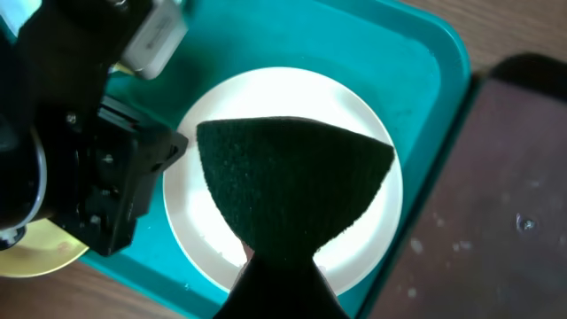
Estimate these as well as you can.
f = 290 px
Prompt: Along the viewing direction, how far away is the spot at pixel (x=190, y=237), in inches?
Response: 9.8 inches

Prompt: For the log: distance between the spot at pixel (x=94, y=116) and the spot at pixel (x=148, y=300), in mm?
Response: 214 millimetres

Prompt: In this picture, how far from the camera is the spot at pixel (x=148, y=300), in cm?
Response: 26.9 centimetres

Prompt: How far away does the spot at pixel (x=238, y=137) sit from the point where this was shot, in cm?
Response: 7.8 centimetres

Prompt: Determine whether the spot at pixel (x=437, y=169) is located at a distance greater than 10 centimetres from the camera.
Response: yes

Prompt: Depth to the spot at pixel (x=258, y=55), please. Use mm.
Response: 235 millimetres

